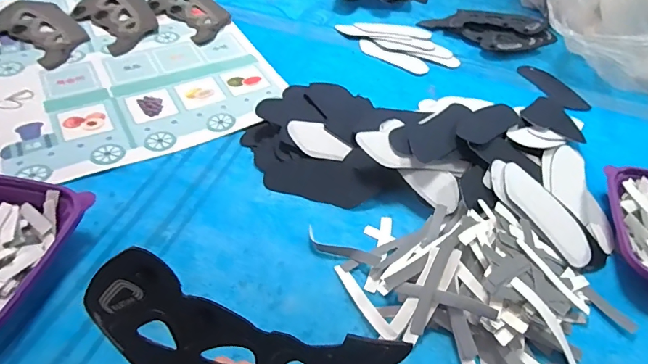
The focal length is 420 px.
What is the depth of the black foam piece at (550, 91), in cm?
73.6
